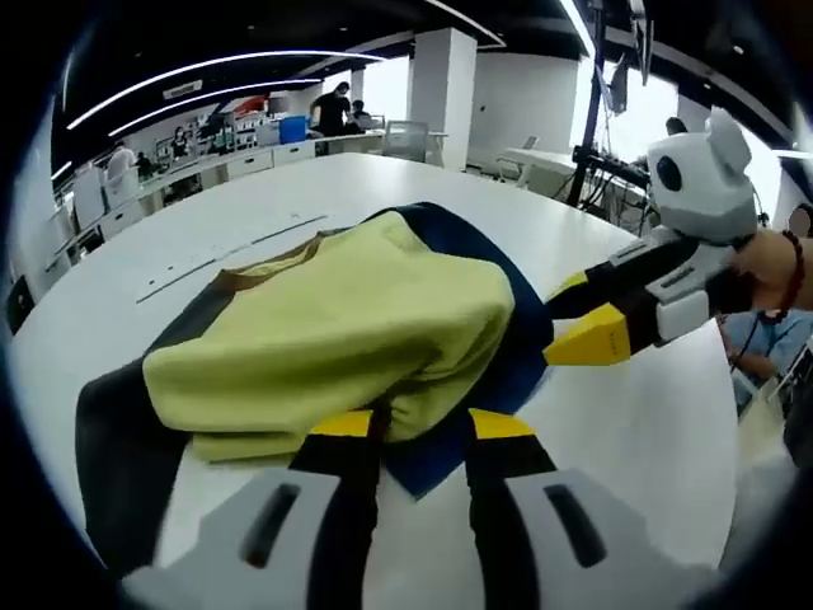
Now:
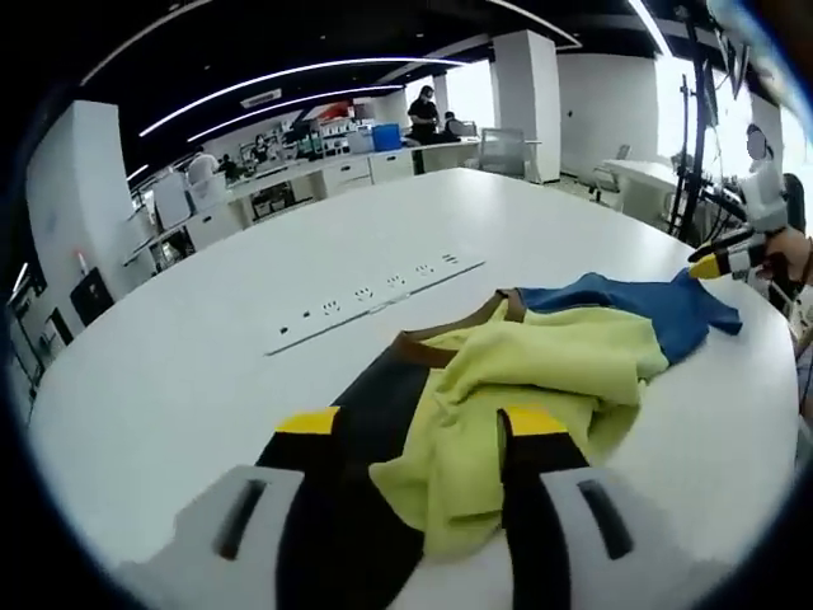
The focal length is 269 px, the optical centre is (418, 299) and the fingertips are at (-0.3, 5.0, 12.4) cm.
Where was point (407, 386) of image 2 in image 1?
[215, 307]
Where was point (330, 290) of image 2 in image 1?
[195, 247]
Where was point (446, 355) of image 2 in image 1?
[255, 281]
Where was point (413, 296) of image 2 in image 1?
[254, 245]
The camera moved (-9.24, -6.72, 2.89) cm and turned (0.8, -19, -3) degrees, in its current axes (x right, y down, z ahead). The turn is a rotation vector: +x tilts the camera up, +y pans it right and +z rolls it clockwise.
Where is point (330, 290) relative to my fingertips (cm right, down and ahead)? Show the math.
Match in image 1: (195, 247)
Lens distortion: too large to triangulate
Depth ≈ 33.2 cm
Right of the camera ≈ -11.3 cm
Down from the camera ≈ -1.1 cm
Offset = (right, down, depth) − fingertips = (-11.3, -1.1, 33.2) − (-0.3, 5.0, 12.4) = (-11.0, -6.1, 20.8) cm
Is that point where the fingertips would close? no
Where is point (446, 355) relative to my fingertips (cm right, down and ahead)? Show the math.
Match in image 1: (255, 281)
Lens distortion: too large to triangulate
Depth ≈ 21.8 cm
Right of the camera = (x − centre x) × depth ÷ focal length = (446 − 418) × 21.8 ÷ 269 = 2.3 cm
Down from the camera = (y − centre y) × depth ÷ focal length = (355 − 299) × 21.8 ÷ 269 = 4.5 cm
Offset = (right, down, depth) − fingertips = (2.3, 4.5, 21.8) − (-0.3, 5.0, 12.4) = (2.6, -0.5, 9.4) cm
Is that point where the fingertips would close? no
